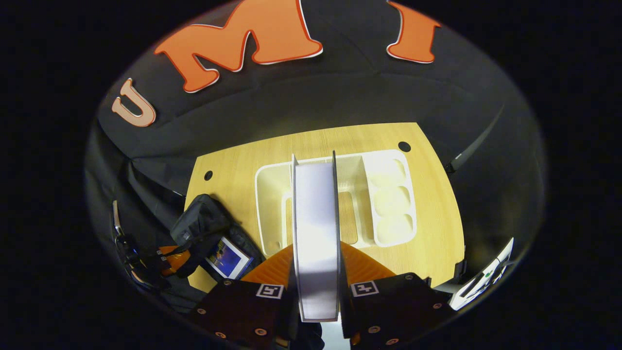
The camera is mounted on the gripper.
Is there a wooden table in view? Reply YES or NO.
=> YES.
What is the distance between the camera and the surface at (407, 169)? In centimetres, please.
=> Approx. 28.8 centimeters.
